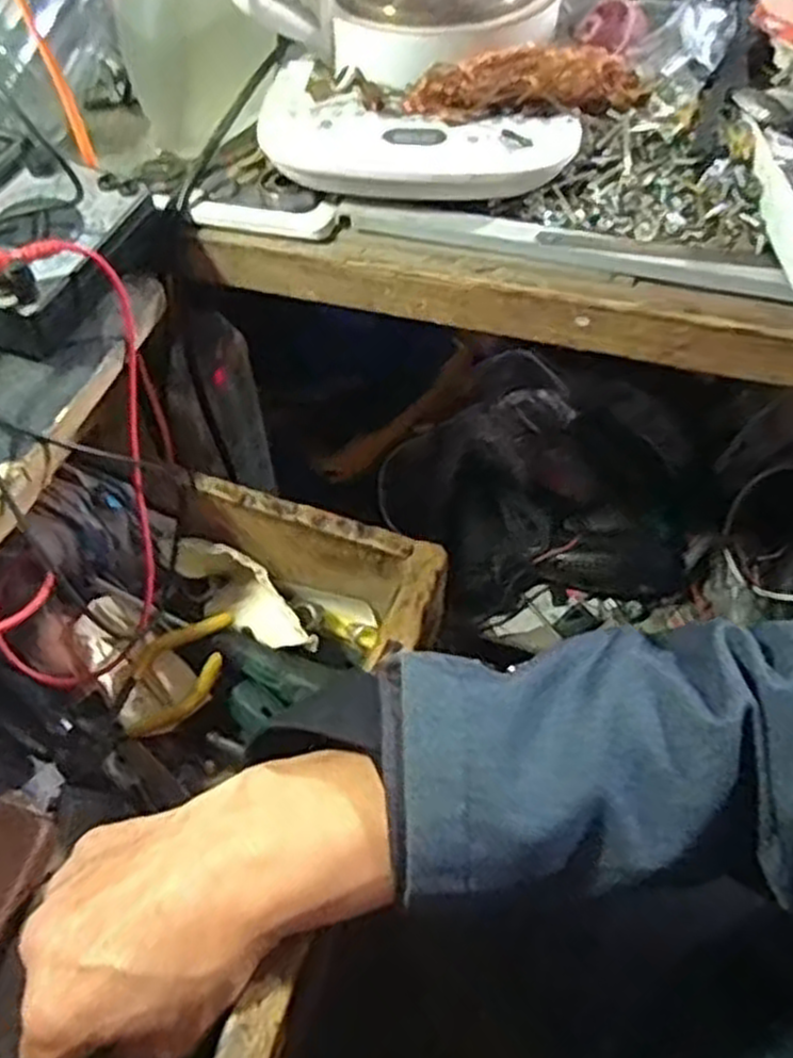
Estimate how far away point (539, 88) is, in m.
0.434
